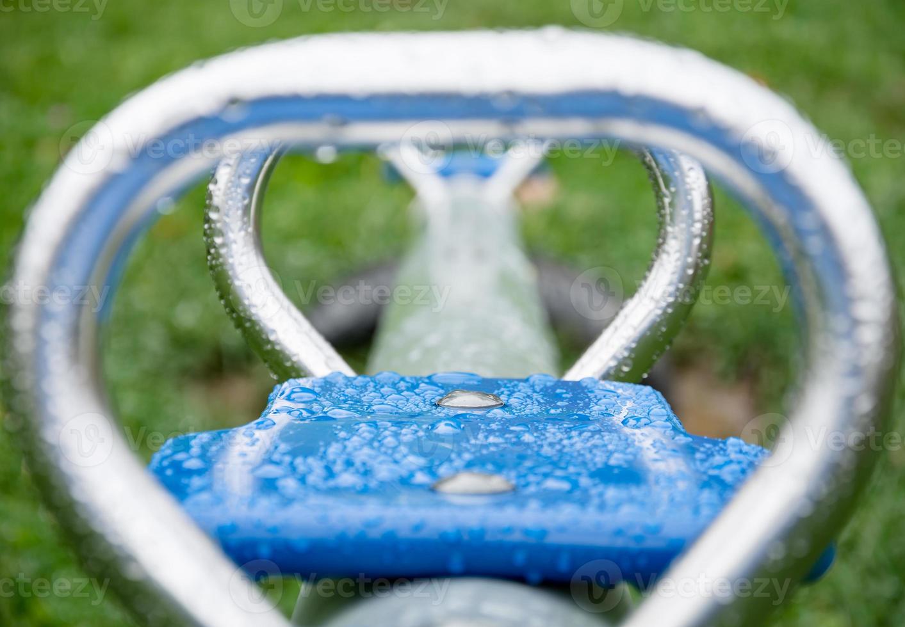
the inner metal loop z-depth ... 683 mm.
lens-to-blue plastic seat at (x=405, y=444) distance ... 524 mm.
larger by longest dimension, the metal rivet at (x=473, y=484) vs the blue plastic seat at (x=405, y=444) ... The blue plastic seat.
the inner metal loop len ... 254 mm.
d(the inner metal loop at (x=599, y=361), the metal rivet at (x=473, y=484)) ... 206 mm.
